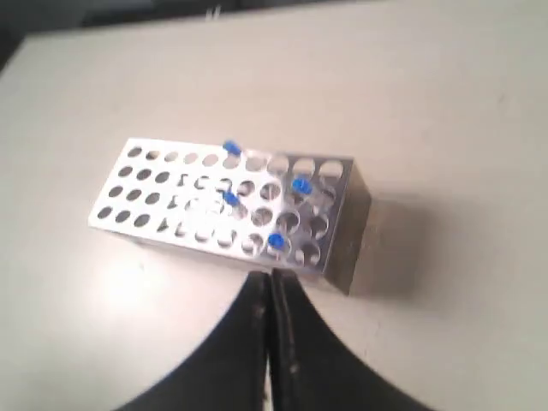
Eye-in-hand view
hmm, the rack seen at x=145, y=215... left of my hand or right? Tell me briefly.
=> Going by the photo, left.
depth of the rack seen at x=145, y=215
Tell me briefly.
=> Roughly 442mm from the viewpoint.
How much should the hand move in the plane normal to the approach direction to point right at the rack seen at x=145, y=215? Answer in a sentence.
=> Go 130mm left and 109mm down.
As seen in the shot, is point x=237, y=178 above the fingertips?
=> Yes.
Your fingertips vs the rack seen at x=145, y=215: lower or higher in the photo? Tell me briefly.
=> The fingertips are lower in the photo.
